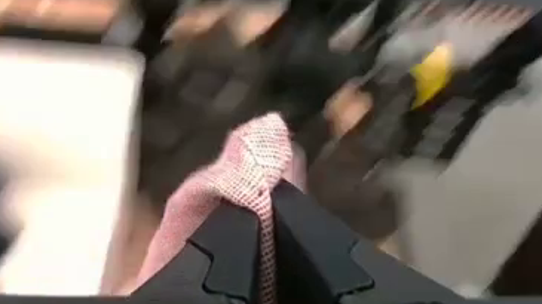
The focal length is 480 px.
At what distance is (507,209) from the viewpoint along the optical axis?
180.8 centimetres

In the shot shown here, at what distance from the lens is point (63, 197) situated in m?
0.602

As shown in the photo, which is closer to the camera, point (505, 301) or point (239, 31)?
point (505, 301)

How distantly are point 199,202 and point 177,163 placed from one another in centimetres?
49.5

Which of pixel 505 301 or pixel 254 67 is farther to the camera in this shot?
pixel 254 67

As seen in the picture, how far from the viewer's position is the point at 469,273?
1604 millimetres

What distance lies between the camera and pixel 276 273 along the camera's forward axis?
0.085 m

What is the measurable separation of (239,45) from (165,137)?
0.587ft

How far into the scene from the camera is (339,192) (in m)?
0.577

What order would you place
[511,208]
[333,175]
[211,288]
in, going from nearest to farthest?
[211,288] → [333,175] → [511,208]

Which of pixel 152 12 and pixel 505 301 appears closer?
pixel 505 301

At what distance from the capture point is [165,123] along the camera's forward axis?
618 mm

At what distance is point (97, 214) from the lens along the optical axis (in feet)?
1.964

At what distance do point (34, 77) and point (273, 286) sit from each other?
487mm

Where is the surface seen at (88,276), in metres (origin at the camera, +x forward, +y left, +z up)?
(0.544, 0.212, -0.145)

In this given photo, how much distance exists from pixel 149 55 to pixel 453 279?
1.256 m

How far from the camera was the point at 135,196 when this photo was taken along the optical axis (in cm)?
62.4

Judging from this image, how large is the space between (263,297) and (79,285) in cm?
51.2

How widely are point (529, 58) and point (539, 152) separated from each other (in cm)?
141.1

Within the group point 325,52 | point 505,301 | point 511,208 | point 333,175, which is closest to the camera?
point 505,301

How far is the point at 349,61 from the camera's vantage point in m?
0.399

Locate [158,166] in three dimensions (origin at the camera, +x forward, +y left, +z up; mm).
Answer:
(589, 141, -18)

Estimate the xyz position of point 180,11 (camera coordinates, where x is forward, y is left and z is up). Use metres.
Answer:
(0.724, 0.141, 0.219)
